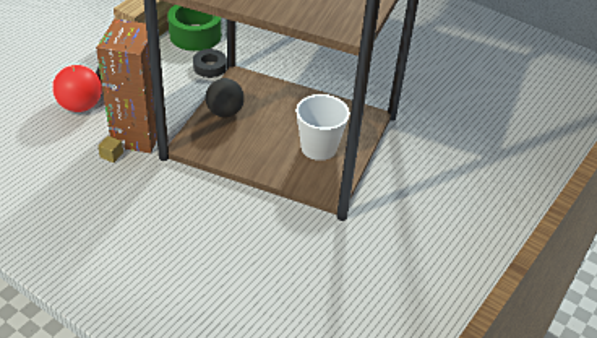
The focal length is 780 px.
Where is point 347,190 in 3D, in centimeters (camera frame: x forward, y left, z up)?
(117.2, -7.4, -3.3)

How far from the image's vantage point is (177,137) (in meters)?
1.313

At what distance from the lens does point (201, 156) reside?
128.3cm

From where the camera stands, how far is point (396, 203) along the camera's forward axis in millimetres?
1251

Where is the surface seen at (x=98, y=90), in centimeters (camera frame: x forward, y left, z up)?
(134.1, 34.3, 13.5)

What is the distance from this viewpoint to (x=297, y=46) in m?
1.540

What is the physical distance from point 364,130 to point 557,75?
0.435 metres

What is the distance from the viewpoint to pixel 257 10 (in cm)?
105.1

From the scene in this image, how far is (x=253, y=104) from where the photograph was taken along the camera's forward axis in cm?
138.5

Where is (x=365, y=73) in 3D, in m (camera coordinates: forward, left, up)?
(1.020, -0.087, 0.123)

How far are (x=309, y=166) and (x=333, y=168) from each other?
4.0 centimetres

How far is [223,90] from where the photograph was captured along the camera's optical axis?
1.309m

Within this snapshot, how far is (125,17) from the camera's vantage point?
4.780 ft

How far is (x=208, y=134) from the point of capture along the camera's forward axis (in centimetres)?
132.3
